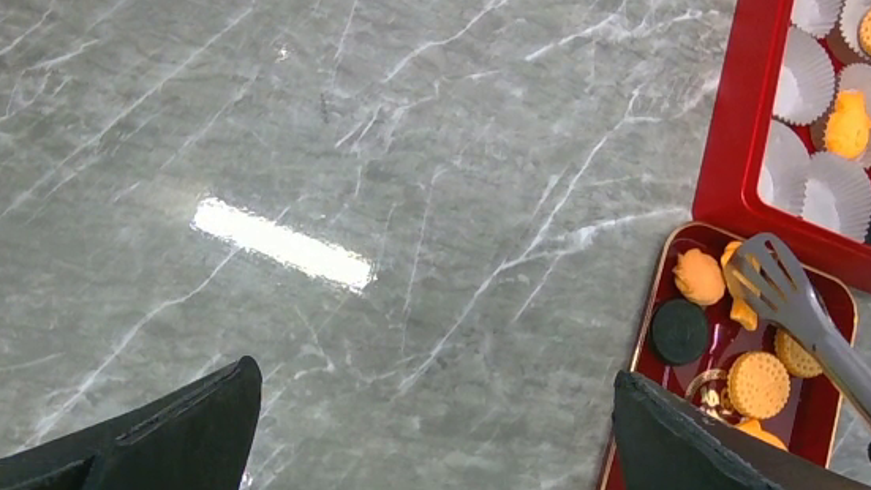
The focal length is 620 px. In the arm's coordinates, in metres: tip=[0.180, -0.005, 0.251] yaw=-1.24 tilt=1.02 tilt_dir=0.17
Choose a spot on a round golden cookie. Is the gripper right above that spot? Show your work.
Round golden cookie: pixel (757, 378)
Going straight down, the gripper lands at: (348, 381)
Error right in the picture ≈ 0.285 m
Error up in the picture ≈ 0.007 m
Picture right, in the arm's axes = (cos(yaw), sin(yaw)) = (cos(-1.24), sin(-1.24)) = (0.325, -0.946)
Picture up, in the arm's axes = (-sin(yaw), cos(yaw)) = (0.946, 0.325)
Move = error right × picture right + error up × picture up = 0.285 × (0.325, -0.946) + 0.007 × (0.946, 0.325) = (0.099, -0.267) m
Target = tip + move = (0.180, -0.005) + (0.099, -0.267) = (0.279, -0.272) m
Length of the move = √(0.099² + (-0.267)²) = 0.285 m
Lined up (within 0.02 m)? 0.285 ≥ 0.02, so no
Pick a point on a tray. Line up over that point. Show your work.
Tray: pixel (806, 422)
Going straight down, the gripper lands at: (348, 381)
Error right in the picture ≈ 0.333 m
Error up in the picture ≈ -0.025 m
Picture right, in the arm's axes = (cos(yaw), sin(yaw)) = (cos(-1.24), sin(-1.24)) = (0.325, -0.946)
Picture up, in the arm's axes = (-sin(yaw), cos(yaw)) = (0.946, 0.325)
Move = error right × picture right + error up × picture up = 0.333 × (0.325, -0.946) + (-0.025) × (0.946, 0.325) = (0.085, -0.323) m
Target = tip + move = (0.180, -0.005) + (0.085, -0.323) = (0.265, -0.328) m
Length of the move = √(0.085² + (-0.323)²) = 0.334 m
Lined up already (within 0.02 m)? 0.334 ≥ 0.02, so no
